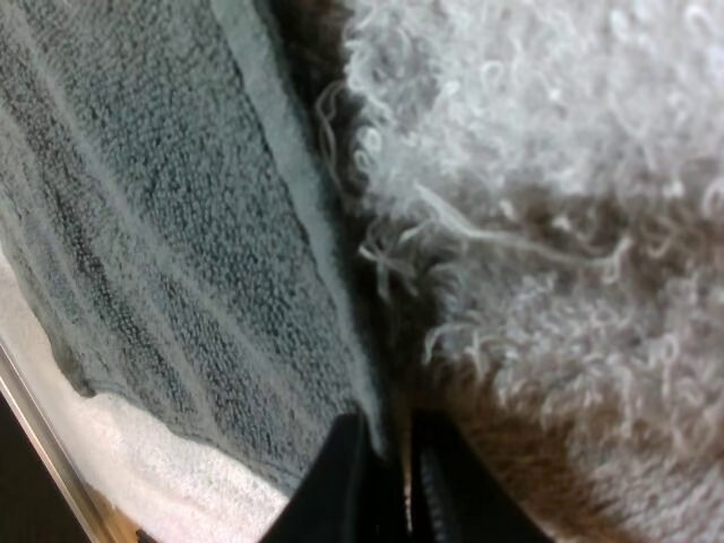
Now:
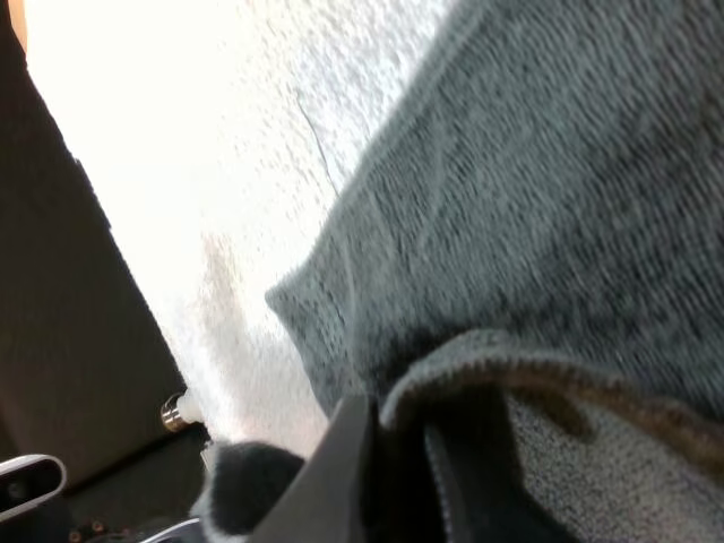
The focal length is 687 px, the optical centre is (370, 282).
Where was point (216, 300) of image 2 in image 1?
out of view
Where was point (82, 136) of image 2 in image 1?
out of view
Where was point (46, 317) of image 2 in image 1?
out of view
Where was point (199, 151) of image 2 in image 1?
out of view
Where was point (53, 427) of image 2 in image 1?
out of view
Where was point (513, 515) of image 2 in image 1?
on the gripper
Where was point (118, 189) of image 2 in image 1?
out of view
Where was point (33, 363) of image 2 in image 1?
out of view
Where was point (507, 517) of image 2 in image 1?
on the gripper
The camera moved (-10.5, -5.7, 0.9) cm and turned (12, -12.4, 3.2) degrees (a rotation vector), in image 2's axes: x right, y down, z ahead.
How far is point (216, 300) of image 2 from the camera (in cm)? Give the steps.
Same point in image 1: out of view, so can't triangulate
Depth ≈ 41.5 cm
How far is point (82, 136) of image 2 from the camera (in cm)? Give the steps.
Same point in image 1: out of view, so can't triangulate
Depth ≈ 52.1 cm
